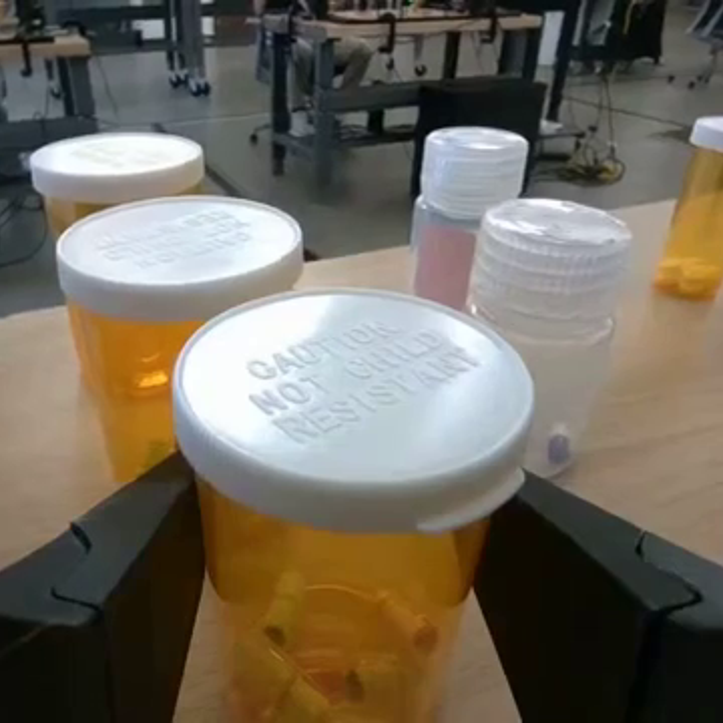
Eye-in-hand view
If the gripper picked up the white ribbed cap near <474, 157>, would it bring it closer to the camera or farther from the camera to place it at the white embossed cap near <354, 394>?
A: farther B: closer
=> B: closer
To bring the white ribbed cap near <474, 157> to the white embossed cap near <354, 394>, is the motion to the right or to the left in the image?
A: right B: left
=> B: left
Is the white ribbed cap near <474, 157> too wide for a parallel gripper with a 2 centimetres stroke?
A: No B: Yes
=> B: Yes
